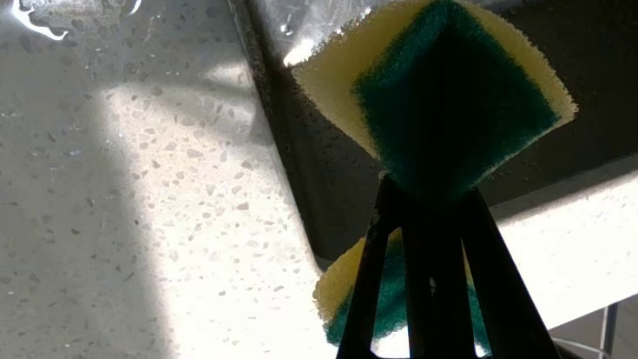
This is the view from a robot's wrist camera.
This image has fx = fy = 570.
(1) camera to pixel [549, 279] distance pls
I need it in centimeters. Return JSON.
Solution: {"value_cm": 29.6}
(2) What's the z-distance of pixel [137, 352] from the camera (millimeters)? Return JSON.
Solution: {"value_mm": 256}
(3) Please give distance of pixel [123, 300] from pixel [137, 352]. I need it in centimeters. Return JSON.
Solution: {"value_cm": 3.2}
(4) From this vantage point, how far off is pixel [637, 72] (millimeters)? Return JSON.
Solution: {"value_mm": 335}
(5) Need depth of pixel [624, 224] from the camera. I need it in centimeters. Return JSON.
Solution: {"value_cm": 29.0}
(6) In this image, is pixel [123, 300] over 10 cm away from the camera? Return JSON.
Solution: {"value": true}
